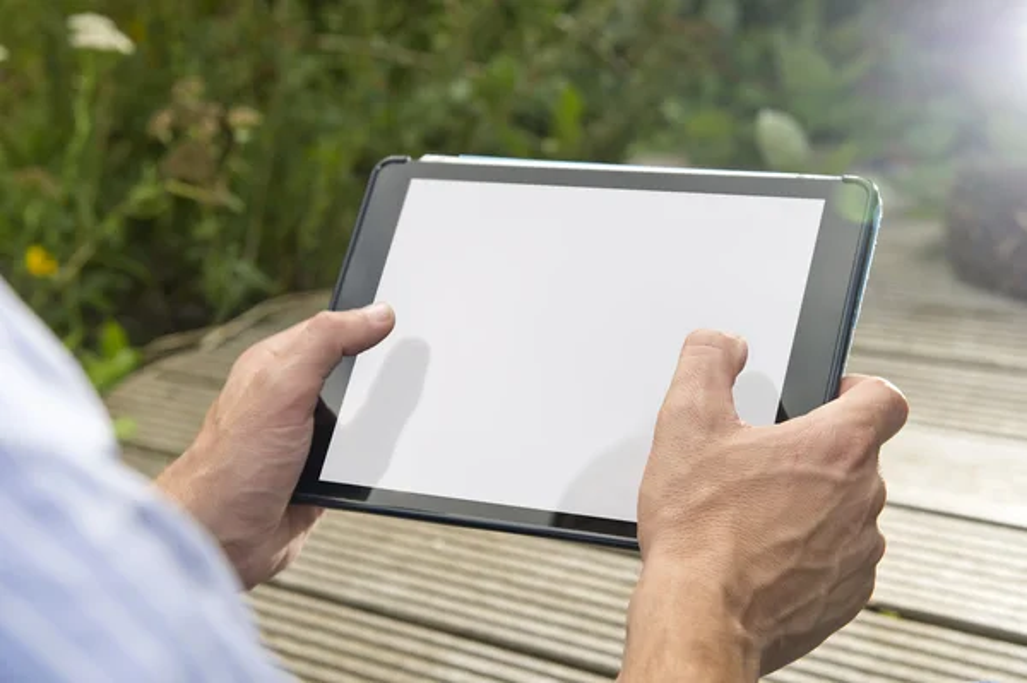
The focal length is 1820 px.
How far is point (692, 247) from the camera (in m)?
0.793
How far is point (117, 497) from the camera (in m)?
0.483
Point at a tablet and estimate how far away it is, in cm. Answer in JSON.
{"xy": [572, 327], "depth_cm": 80.5}
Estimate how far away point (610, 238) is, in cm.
81.3
